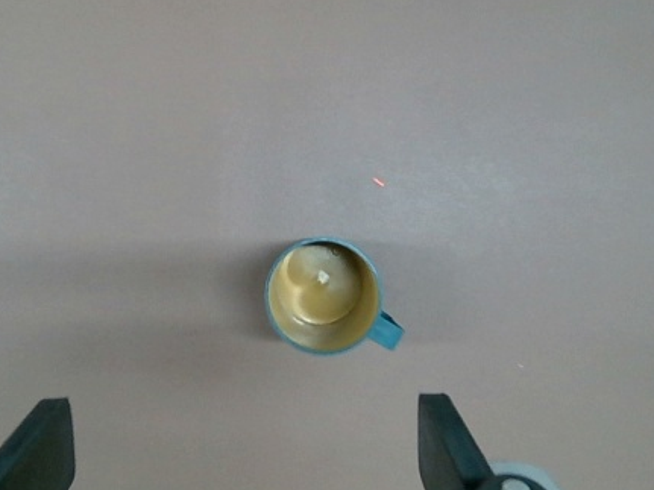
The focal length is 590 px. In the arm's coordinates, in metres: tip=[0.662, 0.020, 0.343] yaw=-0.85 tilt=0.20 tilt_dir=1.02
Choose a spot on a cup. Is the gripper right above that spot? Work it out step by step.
Cup: at (322, 288)
Spot straight below the gripper: (292, 292)
Gap right in the picture ≈ 0.025 m
Gap up in the picture ≈ 0.002 m
Picture right, in the arm's axes = (cos(yaw), sin(yaw)) = (cos(-0.85), sin(-0.85)) = (0.660, -0.751)
Picture up, in the arm's axes = (-sin(yaw), cos(yaw)) = (0.751, 0.660)
Move = gap right × picture right + gap up × picture up = 0.025 × (0.660, -0.751) + 0.002 × (0.751, 0.660) = (0.018, -0.017) m
New position = tip + move = (0.662, 0.020) + (0.018, -0.017) = (0.680, 0.003) m
Distance to move = √(0.018² + (-0.017)²) = 0.025 m
Lined up (within 0.02 m)? 0.025 ≥ 0.02, so no
